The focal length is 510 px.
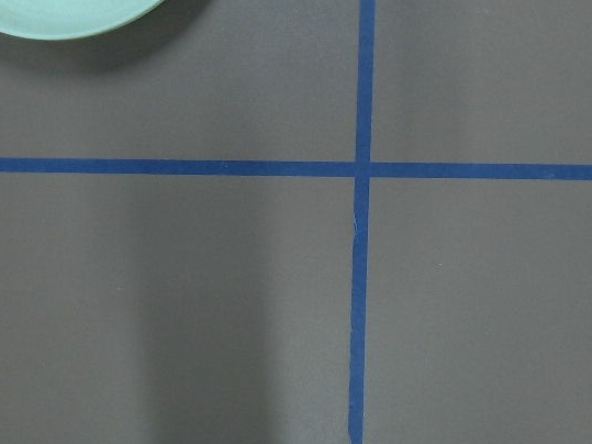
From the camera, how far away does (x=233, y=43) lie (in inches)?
13.74

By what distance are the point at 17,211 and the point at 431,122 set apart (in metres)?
0.296

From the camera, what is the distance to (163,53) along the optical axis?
35.1cm

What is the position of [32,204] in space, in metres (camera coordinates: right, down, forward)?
(-0.187, -0.012, 0.358)

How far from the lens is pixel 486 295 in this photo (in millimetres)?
346

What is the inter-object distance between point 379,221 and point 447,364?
10.9cm

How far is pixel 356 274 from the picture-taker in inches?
13.77

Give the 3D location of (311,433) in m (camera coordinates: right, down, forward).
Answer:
(0.011, 0.149, 0.354)

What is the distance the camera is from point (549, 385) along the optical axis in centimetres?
34.6

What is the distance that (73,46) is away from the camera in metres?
0.354

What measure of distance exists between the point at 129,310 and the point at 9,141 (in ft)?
0.480

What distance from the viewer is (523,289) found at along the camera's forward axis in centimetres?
34.5

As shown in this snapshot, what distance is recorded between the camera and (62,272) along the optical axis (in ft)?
1.177

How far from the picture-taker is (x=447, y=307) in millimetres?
348

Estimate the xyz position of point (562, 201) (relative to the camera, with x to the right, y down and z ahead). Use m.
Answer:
(0.179, -0.014, 0.342)

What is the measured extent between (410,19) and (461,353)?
0.230 metres

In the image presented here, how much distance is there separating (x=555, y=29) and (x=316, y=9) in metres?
0.159

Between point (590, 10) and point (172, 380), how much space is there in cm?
37.9
